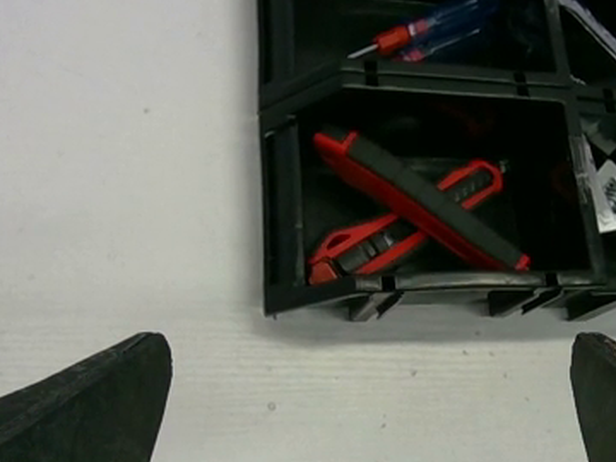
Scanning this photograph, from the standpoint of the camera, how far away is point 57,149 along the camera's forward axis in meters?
0.394

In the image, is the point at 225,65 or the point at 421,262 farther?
the point at 225,65

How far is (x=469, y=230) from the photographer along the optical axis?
14.53 inches

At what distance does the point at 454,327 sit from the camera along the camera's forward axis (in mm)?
401

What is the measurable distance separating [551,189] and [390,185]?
0.320 ft

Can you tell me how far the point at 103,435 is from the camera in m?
0.120

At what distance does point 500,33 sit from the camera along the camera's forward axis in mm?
453

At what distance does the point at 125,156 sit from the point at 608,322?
32.0 centimetres

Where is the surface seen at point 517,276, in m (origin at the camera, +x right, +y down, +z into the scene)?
(0.107, 0.023, 0.331)

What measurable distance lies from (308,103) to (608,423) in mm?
275

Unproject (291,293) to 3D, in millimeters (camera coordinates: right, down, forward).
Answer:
(-7, 32, 346)

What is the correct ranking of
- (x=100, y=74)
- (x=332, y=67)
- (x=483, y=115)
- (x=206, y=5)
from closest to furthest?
(x=332, y=67), (x=483, y=115), (x=100, y=74), (x=206, y=5)

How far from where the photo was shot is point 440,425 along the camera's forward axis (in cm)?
37.8

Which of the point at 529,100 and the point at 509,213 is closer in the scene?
the point at 529,100

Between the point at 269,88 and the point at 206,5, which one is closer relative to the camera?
the point at 269,88

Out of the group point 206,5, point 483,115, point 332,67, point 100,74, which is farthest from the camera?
point 206,5

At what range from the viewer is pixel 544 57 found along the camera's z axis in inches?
15.48

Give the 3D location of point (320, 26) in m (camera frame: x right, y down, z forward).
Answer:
(0.010, -0.135, 0.452)

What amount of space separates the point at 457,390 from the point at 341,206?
0.132 meters

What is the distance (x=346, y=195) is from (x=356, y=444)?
14.8 centimetres

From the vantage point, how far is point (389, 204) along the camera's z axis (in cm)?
39.0

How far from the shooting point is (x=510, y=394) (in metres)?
0.392

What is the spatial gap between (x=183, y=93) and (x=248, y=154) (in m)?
0.054
